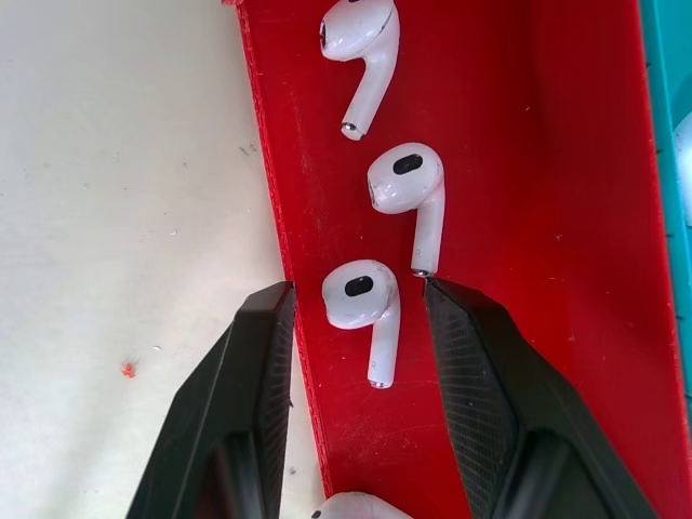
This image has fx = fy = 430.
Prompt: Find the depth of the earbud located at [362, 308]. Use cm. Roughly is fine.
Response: ~10 centimeters

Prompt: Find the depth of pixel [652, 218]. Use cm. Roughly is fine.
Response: ~8 centimeters

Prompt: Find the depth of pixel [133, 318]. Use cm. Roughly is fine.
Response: ~13 centimeters

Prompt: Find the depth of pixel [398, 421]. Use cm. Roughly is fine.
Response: ~11 centimeters

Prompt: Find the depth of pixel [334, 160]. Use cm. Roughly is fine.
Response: ~11 centimeters

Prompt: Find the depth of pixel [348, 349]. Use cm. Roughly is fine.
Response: ~11 centimeters

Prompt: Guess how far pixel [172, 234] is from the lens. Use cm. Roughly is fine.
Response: ~12 centimeters

